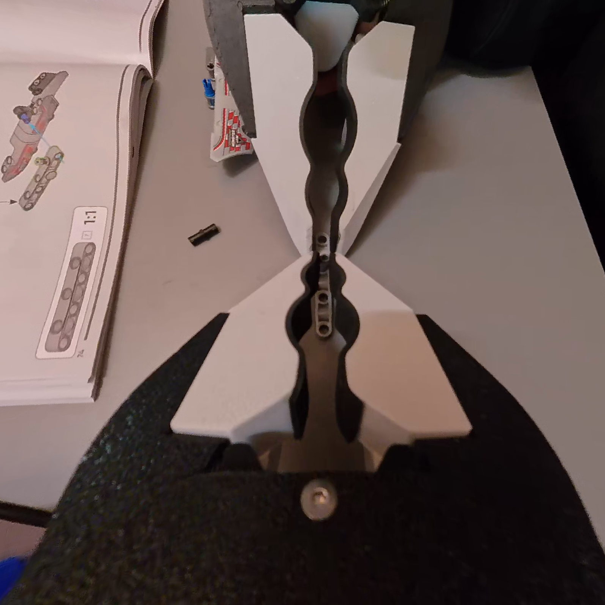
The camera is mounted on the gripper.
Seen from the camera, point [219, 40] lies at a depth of 111 millimetres.
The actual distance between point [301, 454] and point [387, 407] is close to 85 millimetres.
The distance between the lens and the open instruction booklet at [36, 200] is 169 millimetres.
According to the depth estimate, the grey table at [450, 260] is 165 millimetres from the camera.
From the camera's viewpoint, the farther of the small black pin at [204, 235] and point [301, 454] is the small black pin at [204, 235].
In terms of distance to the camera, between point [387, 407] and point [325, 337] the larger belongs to point [325, 337].
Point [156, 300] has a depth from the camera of 159 millimetres.
